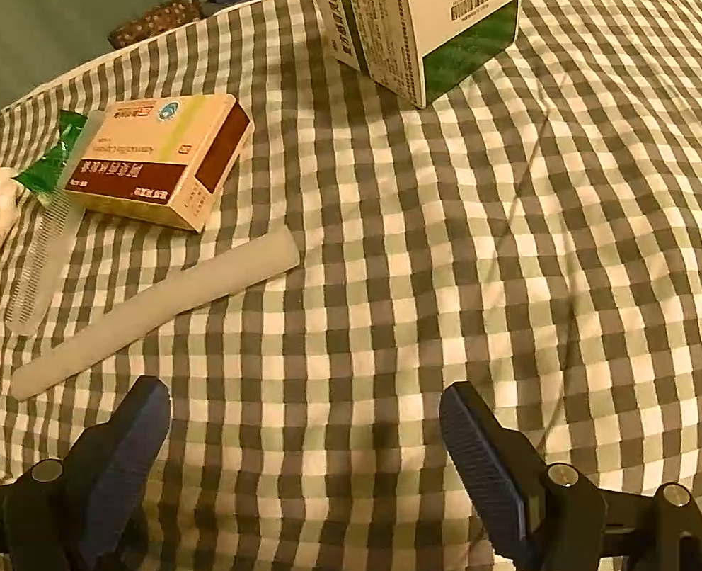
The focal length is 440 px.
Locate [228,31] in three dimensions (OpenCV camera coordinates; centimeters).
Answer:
(-8.4, -18.2, 26.7)

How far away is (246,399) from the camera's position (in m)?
0.169

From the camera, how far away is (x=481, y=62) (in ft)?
0.691

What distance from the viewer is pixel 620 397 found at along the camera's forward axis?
12.9 cm

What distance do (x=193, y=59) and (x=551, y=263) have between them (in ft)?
0.883

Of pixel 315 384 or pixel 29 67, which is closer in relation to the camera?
pixel 315 384

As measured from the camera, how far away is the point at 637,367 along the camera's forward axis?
0.430 ft

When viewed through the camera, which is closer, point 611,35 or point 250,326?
point 250,326

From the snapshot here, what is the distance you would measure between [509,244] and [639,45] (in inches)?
7.00

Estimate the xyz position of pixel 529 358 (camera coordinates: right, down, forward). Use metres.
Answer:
(0.065, 0.027, 0.148)

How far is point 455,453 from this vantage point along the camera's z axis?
0.101 m

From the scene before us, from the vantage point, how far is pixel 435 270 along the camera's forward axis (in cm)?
17.1

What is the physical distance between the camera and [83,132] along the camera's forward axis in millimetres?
235

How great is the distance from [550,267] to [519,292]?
0.017m

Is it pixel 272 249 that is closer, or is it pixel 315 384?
pixel 315 384

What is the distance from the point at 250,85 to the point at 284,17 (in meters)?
0.067

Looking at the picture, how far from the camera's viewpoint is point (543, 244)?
0.165m

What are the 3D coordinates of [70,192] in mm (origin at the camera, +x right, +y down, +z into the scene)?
(-166, -55, 217)

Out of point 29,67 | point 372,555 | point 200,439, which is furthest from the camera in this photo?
point 29,67

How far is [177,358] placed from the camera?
182mm

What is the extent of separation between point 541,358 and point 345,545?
0.315ft

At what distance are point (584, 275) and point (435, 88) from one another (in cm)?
11.6

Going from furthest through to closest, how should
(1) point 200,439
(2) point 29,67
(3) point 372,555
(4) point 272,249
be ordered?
(2) point 29,67
(4) point 272,249
(1) point 200,439
(3) point 372,555
